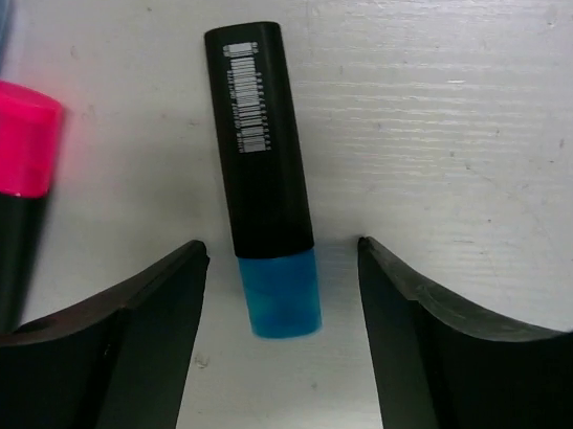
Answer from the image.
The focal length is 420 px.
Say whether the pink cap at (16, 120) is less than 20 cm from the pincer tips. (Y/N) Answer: Y
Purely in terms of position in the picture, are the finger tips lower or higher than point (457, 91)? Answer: lower
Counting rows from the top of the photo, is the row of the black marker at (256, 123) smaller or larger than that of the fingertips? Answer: smaller
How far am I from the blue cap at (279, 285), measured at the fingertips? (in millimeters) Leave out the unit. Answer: 14
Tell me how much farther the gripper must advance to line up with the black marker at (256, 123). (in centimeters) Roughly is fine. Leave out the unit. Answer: 2
